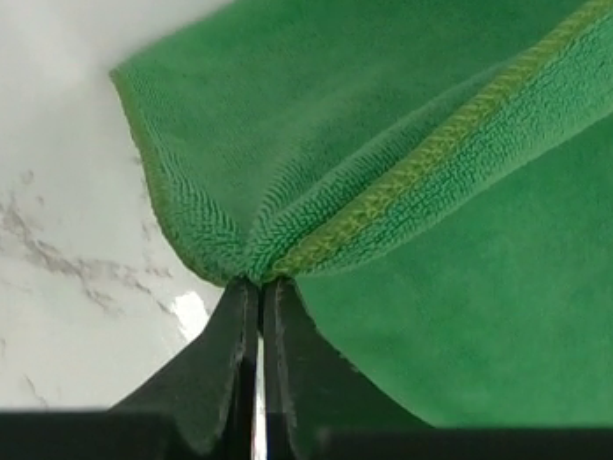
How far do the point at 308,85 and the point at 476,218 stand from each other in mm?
93

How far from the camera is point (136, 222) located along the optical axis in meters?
0.30

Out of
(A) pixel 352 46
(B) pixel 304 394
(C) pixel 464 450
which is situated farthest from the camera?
(A) pixel 352 46

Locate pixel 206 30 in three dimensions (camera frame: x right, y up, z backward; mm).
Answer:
(-44, 86, -293)

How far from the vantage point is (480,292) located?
0.30 m

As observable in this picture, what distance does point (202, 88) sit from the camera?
0.28m

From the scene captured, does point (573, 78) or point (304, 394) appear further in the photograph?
point (573, 78)

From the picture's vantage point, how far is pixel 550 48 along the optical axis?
149 mm

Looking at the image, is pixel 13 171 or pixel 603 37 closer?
pixel 603 37

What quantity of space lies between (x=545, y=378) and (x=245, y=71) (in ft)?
0.61

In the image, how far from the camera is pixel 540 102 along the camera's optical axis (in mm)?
153

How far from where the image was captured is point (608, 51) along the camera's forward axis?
15.8 centimetres

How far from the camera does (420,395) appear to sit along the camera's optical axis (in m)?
0.30

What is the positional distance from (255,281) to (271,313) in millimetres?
19

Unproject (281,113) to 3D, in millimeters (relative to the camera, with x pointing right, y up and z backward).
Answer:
(-10, 45, -264)

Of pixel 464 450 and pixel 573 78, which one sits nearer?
pixel 464 450

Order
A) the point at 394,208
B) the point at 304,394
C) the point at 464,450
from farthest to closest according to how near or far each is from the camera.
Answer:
the point at 394,208 → the point at 304,394 → the point at 464,450

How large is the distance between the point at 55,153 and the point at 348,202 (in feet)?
0.64

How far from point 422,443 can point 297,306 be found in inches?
3.52

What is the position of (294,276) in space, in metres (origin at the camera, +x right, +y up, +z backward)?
(-0.003, -0.009, -0.141)

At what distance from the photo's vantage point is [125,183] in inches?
11.76

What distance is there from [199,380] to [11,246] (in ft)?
0.79

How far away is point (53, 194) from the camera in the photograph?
298mm
